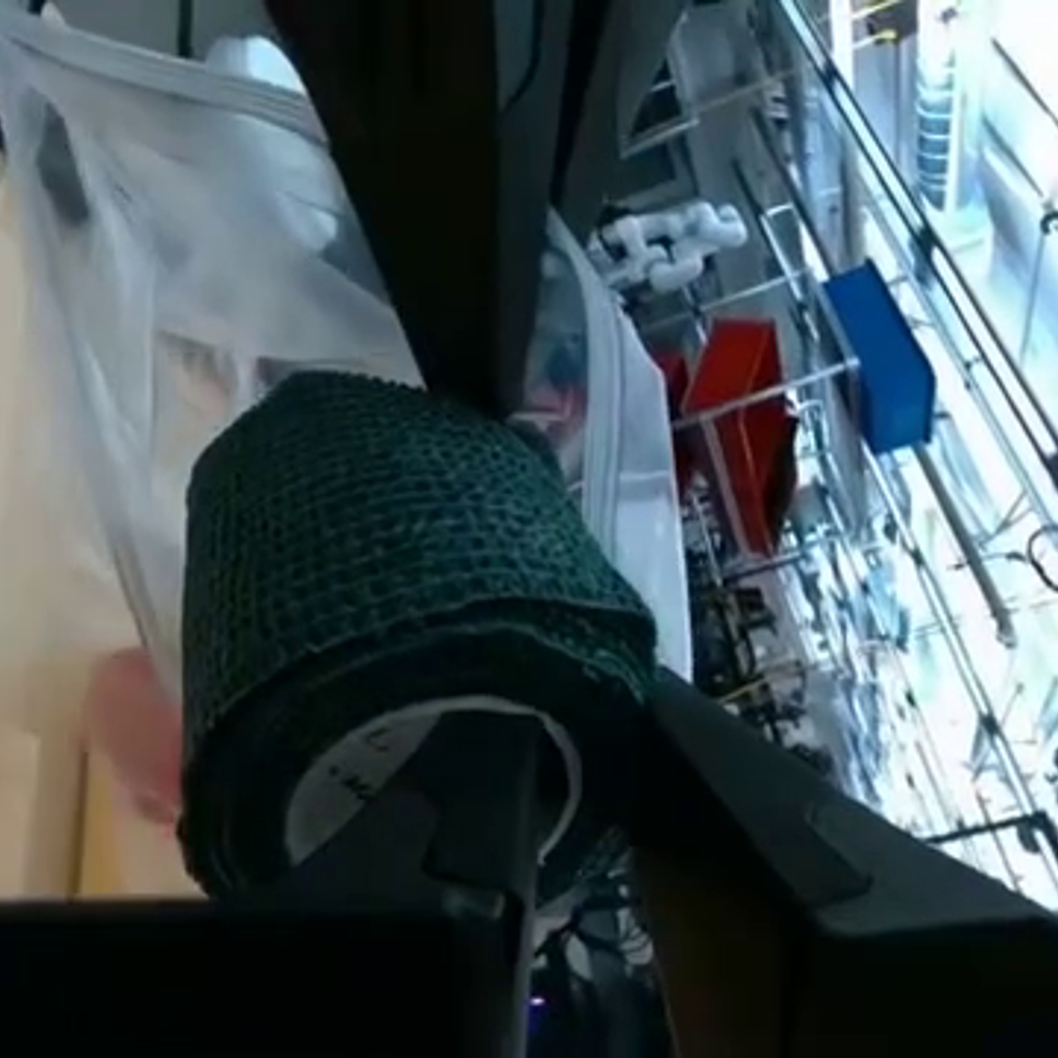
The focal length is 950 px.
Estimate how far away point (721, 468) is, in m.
3.28
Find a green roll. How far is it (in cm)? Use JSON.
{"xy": [407, 598], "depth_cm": 8.8}
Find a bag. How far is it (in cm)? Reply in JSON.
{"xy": [198, 254], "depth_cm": 14.7}
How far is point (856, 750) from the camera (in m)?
4.78
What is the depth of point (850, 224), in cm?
475.0
